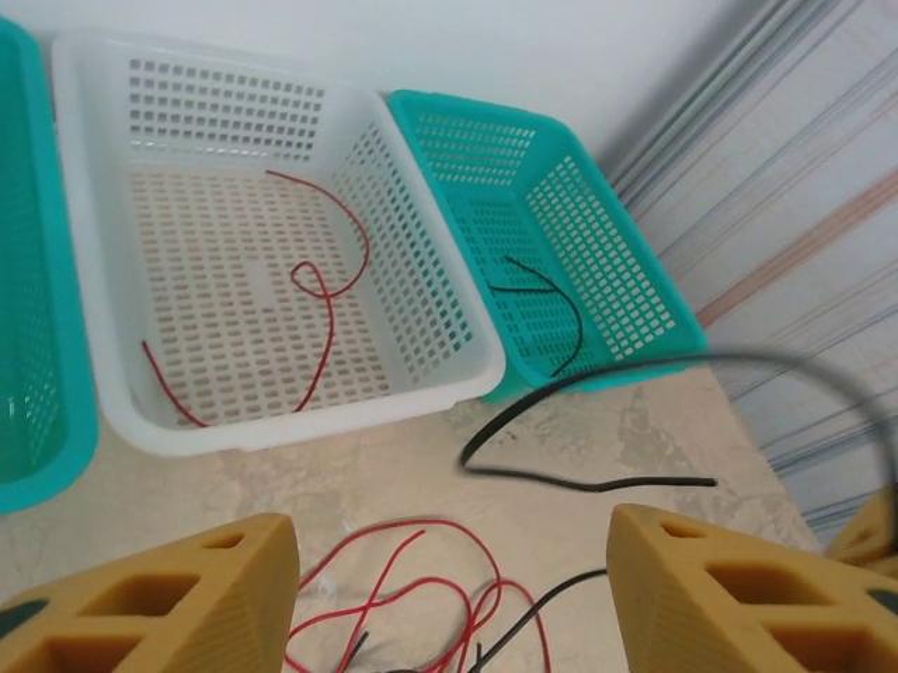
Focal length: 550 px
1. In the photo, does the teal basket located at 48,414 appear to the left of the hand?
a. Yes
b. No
a
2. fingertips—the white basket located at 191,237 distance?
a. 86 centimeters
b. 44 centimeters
b
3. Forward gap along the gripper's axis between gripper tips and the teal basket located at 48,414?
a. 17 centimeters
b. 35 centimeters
a
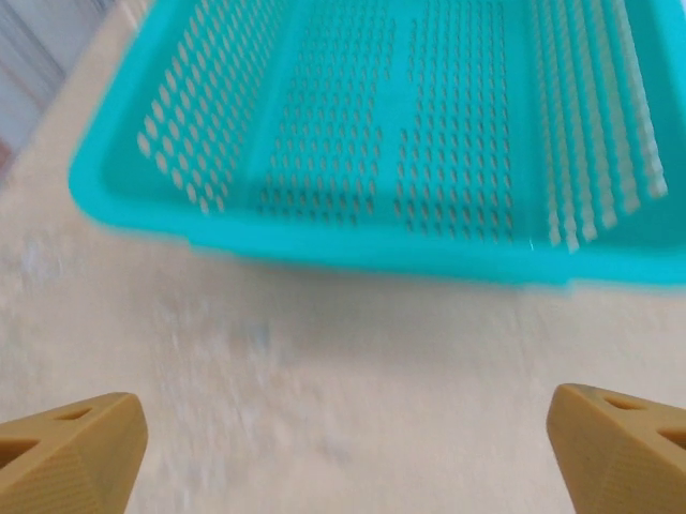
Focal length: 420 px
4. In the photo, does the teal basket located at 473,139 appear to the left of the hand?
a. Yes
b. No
b
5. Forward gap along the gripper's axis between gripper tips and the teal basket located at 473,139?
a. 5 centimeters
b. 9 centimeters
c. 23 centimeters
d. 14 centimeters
c
